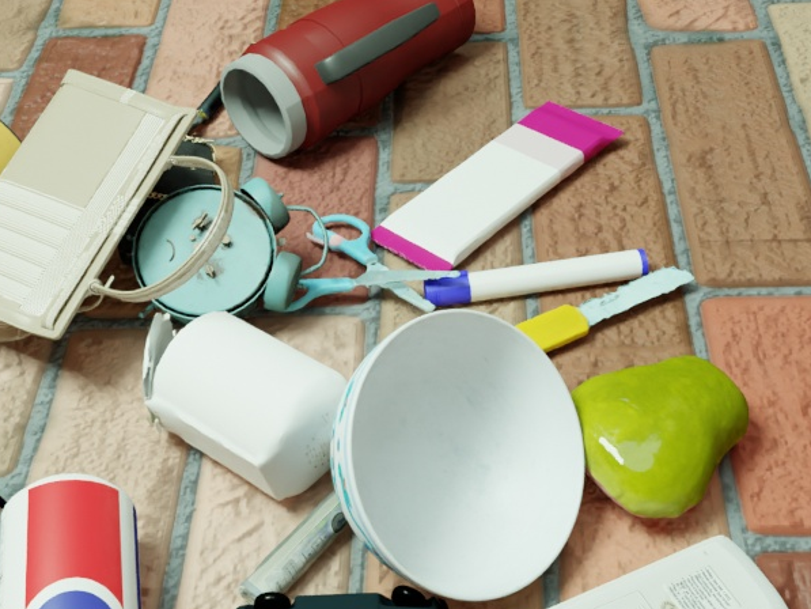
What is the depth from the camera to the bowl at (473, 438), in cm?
65.0
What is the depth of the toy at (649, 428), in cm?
68.1
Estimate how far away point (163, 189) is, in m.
0.844
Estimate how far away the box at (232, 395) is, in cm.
70.7
